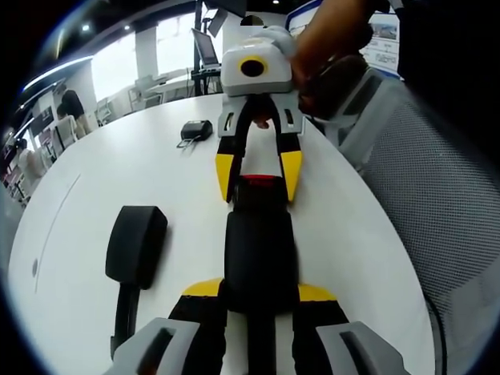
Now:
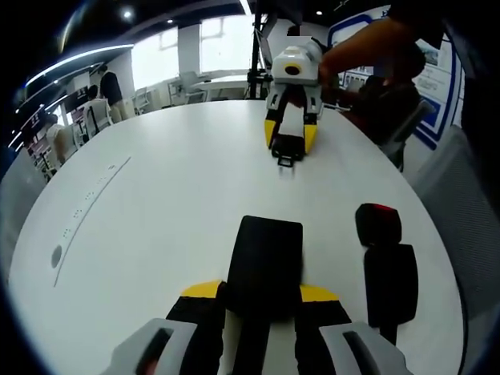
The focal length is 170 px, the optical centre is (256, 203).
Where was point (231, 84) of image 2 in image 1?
[186, 83]
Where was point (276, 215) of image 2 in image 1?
[163, 200]
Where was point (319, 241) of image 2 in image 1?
[193, 218]
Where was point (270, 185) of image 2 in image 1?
[167, 175]
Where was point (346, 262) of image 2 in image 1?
[217, 237]
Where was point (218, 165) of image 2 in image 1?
[135, 166]
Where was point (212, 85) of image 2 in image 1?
[167, 86]
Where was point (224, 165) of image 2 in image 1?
[140, 165]
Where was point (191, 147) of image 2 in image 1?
[122, 154]
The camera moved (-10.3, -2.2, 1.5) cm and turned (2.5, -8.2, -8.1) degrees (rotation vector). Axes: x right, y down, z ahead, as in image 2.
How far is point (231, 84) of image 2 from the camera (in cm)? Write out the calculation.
Same point in image 1: (186, 83)
Lens distortion: too large to triangulate
Depth by eye ≈ 132.4 cm
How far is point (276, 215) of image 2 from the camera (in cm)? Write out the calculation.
Same point in image 1: (163, 200)
Lens distortion: too large to triangulate
Depth by eye ≈ 17.6 cm
